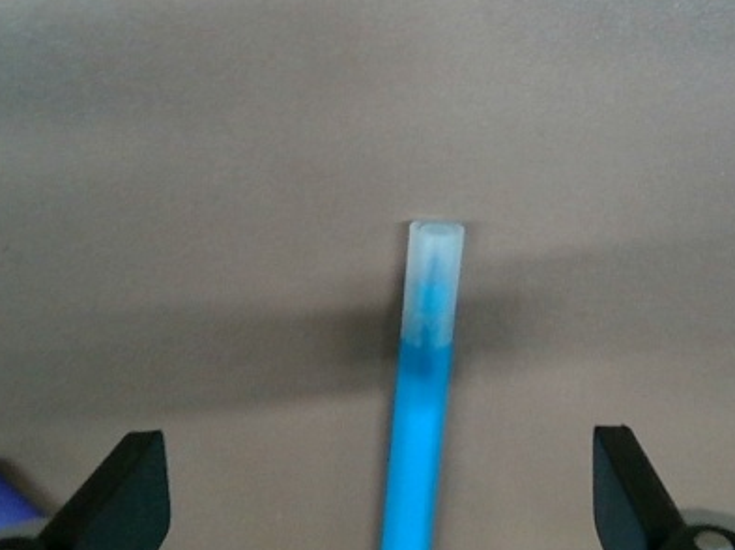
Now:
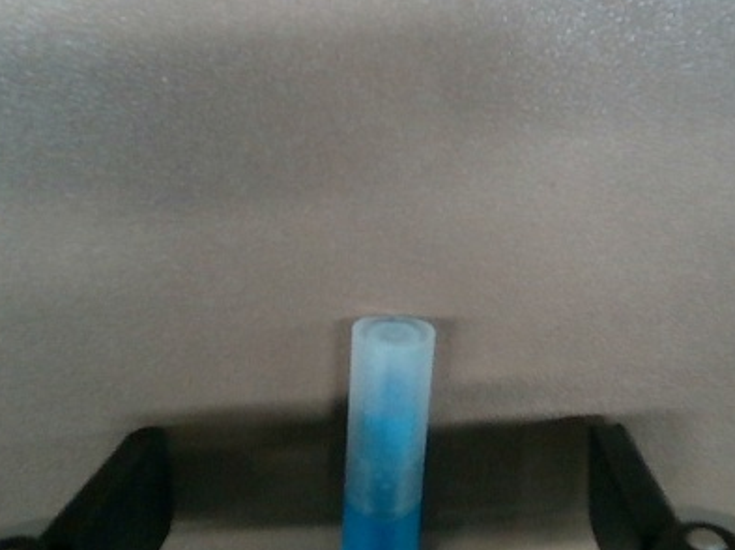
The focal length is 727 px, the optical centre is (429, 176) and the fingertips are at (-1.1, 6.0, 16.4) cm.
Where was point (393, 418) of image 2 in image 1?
[438, 285]
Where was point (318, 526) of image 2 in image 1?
[377, 359]
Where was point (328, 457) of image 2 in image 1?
[385, 312]
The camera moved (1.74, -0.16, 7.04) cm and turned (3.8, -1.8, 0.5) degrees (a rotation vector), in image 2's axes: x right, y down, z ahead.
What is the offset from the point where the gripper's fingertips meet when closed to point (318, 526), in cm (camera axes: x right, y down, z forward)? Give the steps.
In image 1: (377, 359)
Lens distortion: small
Without the rotation = (377, 359) rotated by (-3.8, 1.8, -0.5) degrees = (401, 411)
Parallax in y = 411 - 526 = -115 px
Pixels from centre = 411 - 176 = 235 px
Depth = (focal length * move down - pixels from centre * move ahead) / parallax = (727 * (-0.16) - 235 * 7.04) / (-115) = (-116.32 - 1654.4) / (-115) = -1770.72 / (-115) = 15.4 cm
Right of the camera = (x - centre x) * depth / focal length = (318 - 429) * 15.4 / 727 = -2.4 cm
Down from the camera = (y - centre y) * depth / focal length = (526 - 176) * 15.4 / 727 = 7.4 cm
Offset = (right, down, depth) - fingertips = (-2.4, 7.4, 15.4) - (-1.1, 6.0, 16.4) = (-1.3, 1.4, -1.0) cm
Would closing now pinch that exact spot? maybe
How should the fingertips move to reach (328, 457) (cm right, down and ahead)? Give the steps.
In image 1: (385, 312)
Lens distortion: small
Without the rotation = (385, 312) rotated by (-3.8, 1.8, -0.5) degrees = (409, 363)
Parallax in y = 363 - 457 = -94 px
Pixels from centre = 363 - 176 = 187 px
Depth = (focal length * move down - pixels from centre * move ahead) / parallax = (727 * (-0.16) - 187 * 7.04) / (-94) = (-116.32 - 1316.48) / (-94) = -1432.8 / (-94) = 15.2 cm
Right of the camera = (x - centre x) * depth / focal length = (328 - 429) * 15.2 / 727 = -2.1 cm
Down from the camera = (y - centre y) * depth / focal length = (457 - 176) * 15.2 / 727 = 5.9 cm
Offset = (right, down, depth) - fingertips = (-2.1, 5.9, 15.2) - (-1.1, 6.0, 16.4) = (-1.0, -0.1, -1.2) cm
Would closing now pinch that exact spot? yes
